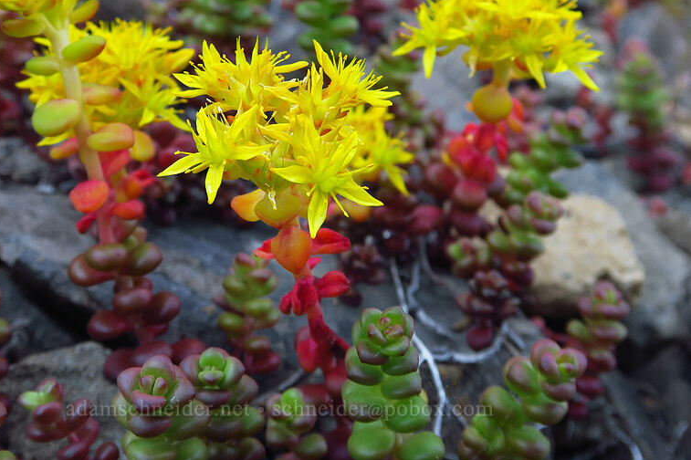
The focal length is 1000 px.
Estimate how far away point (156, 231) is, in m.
0.216
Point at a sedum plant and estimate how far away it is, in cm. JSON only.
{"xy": [85, 100], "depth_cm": 17.0}
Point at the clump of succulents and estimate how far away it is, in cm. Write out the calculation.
Pixel: (647, 119)
Opposite edges: (633, 42), (660, 190)
Span in pixels = sqrt((660 - 633)**2 + (190 - 42)**2) = 150 px
Real span ~ 4.4 cm
Distance from the camera = focal length * real span / span in pixels = 1000 * 4.4 / 150 = 29.3 cm
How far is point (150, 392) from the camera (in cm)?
14.8
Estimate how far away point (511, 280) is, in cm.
19.9
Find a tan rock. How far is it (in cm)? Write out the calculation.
Pixel: (585, 256)
Opposite edges: (540, 312), (620, 213)
Span in pixels = sqrt((620 - 540)**2 + (312 - 213)**2) = 127 px
Real span ~ 2.9 cm
Distance from the camera = focal length * real span / span in pixels = 1000 * 2.9 / 127 = 22.8 cm
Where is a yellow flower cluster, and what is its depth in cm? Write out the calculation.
Pixel: (289, 131)
Opposite edges: (185, 95), (410, 159)
Span in pixels = sqrt((410 - 185)**2 + (159 - 95)**2) = 234 px
Real span ~ 3.5 cm
Distance from the camera = focal length * real span / span in pixels = 1000 * 3.5 / 234 = 15.0 cm
